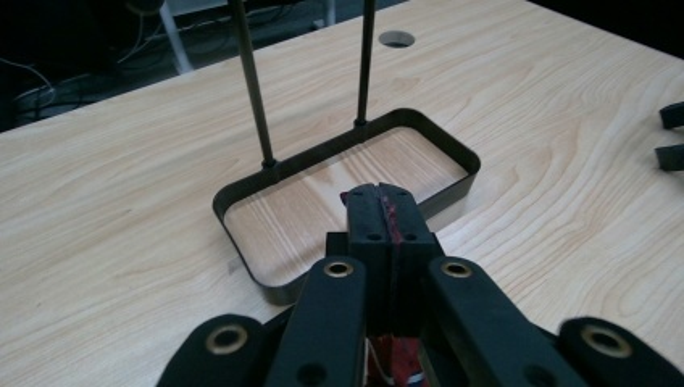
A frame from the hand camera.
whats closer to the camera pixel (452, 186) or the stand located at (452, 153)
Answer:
pixel (452, 186)
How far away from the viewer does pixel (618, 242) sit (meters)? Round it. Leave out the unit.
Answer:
0.26
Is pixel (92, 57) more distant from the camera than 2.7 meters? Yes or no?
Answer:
no
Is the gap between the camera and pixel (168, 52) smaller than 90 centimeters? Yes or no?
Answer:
no
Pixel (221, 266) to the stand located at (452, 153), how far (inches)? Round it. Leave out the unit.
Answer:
8
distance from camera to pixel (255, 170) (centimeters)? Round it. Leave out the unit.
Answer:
32
